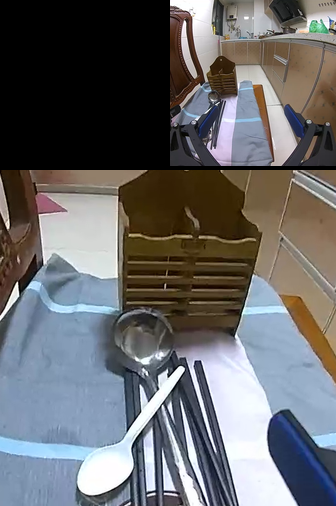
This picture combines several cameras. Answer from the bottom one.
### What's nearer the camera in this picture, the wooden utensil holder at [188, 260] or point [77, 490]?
Checking the wooden utensil holder at [188, 260] against point [77, 490], the one with less depth is point [77, 490].

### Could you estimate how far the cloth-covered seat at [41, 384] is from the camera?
The depth of the cloth-covered seat at [41, 384] is 0.330 m.

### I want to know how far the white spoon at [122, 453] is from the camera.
As far as I can tell, the white spoon at [122, 453] is 0.278 m from the camera.

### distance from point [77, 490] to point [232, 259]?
The real-world distance between point [77, 490] and point [232, 259] is approximately 0.265 m.

